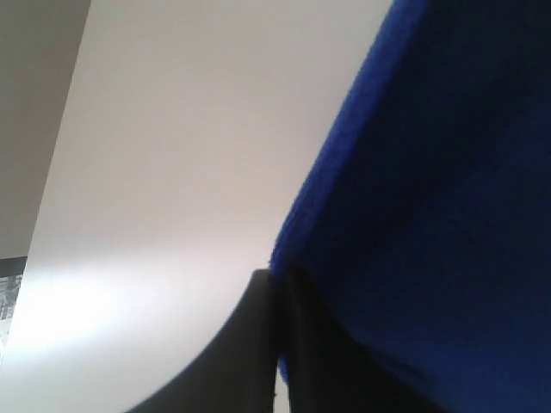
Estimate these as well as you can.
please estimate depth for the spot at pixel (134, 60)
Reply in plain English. The spot at pixel (134, 60) sits 31 centimeters from the camera.
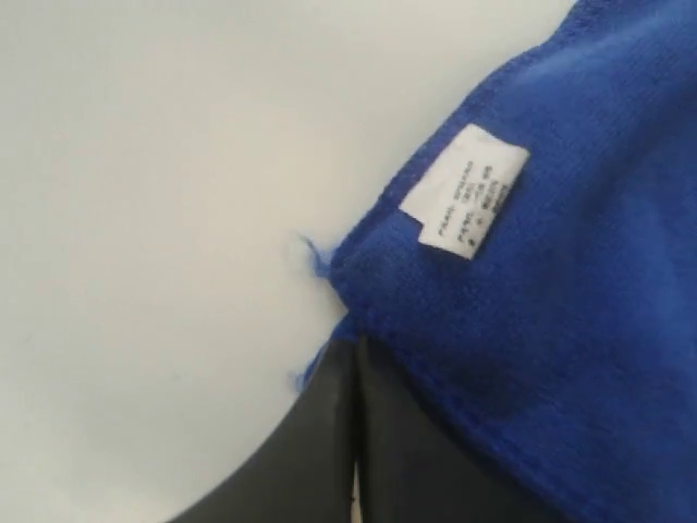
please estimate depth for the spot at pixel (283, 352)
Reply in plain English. The spot at pixel (283, 352) sits 14 centimeters from the camera.
